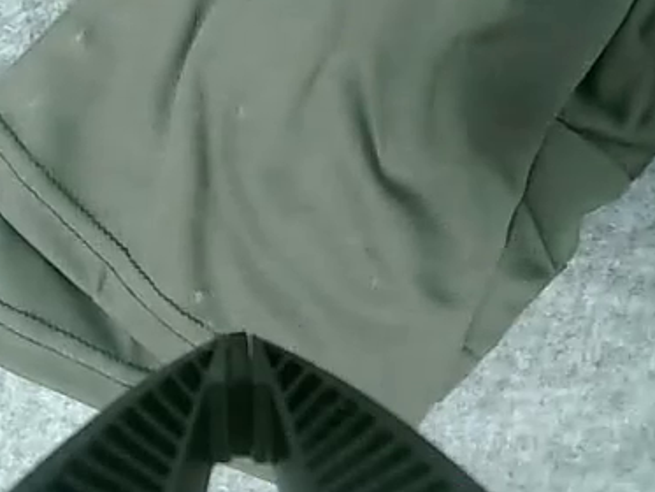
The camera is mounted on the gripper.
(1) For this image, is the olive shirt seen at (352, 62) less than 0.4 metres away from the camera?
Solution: yes
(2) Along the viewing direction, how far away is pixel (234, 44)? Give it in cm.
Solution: 21.1 centimetres
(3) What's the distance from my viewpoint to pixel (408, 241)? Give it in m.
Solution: 0.221 metres
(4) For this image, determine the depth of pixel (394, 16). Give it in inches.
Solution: 8.0 inches
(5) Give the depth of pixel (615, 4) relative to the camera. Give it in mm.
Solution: 195 millimetres
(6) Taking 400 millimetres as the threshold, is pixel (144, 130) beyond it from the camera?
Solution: no
